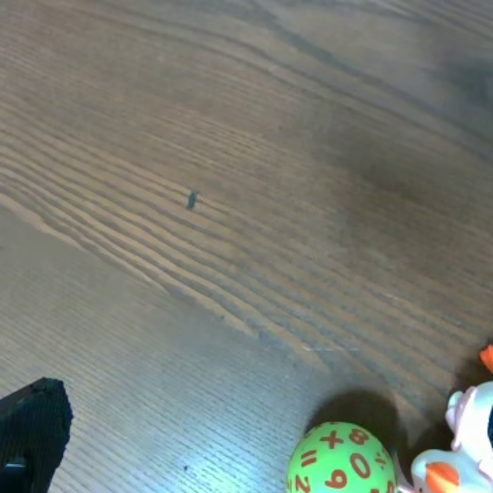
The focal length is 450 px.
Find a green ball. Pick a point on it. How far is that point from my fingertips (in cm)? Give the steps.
Where the fingertips would meet: at (267, 405), depth: about 9.5 cm
Green ball: at (340, 460), depth: about 25.2 cm
Ahead = object depth - fingertip depth = 25.2 - 9.5 = 15.7 cm
Right of the fingertips: about 4.0 cm
Down from the fingertips: about 8.8 cm
Total distance = sqrt(ahead^2 + right^2 + down^2) = sqrt(15.7^2 + 4.0^2 + 8.8^2) = 18.4 cm
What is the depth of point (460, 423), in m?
0.268
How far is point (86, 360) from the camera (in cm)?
34.0
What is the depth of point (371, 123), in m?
0.351
